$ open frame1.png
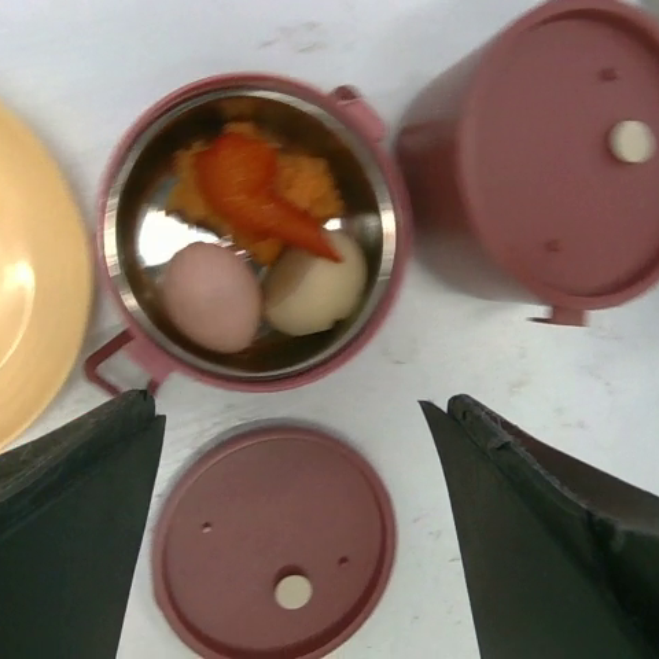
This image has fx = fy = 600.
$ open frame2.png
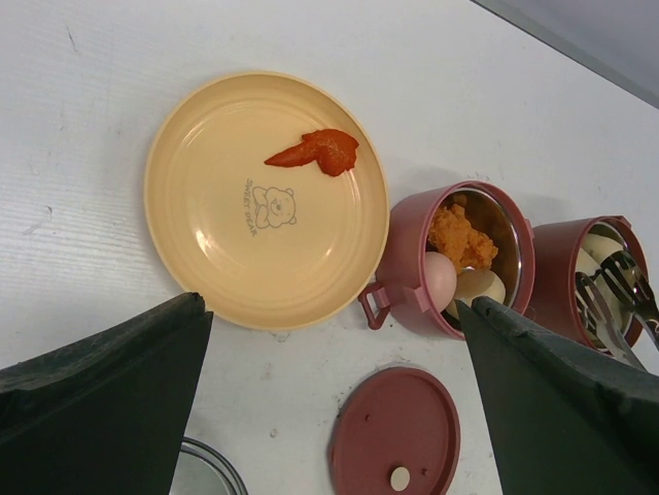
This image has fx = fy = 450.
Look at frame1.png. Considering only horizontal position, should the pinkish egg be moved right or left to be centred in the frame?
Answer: right
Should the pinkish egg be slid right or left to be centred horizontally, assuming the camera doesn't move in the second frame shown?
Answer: left
